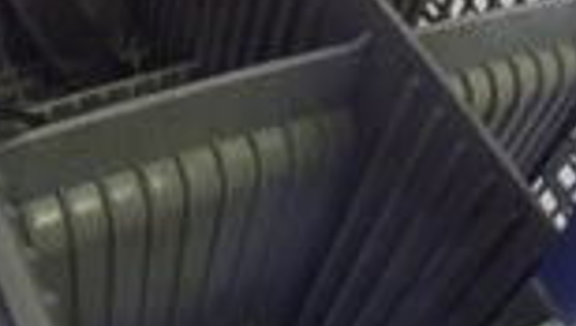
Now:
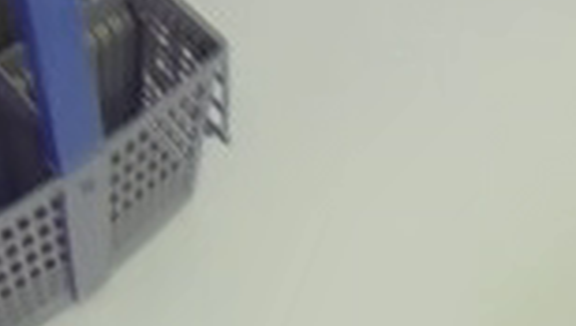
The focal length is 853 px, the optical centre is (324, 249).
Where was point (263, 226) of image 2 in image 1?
out of view
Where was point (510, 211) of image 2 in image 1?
out of view
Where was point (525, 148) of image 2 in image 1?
out of view
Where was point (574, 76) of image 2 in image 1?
out of view
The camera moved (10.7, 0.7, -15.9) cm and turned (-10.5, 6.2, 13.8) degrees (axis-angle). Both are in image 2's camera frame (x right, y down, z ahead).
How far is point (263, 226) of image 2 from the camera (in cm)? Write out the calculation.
Same point in image 1: out of view, so can't triangulate
Depth ≈ 41.8 cm
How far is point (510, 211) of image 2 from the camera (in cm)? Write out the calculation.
Same point in image 1: out of view, so can't triangulate
Depth ≈ 45.2 cm
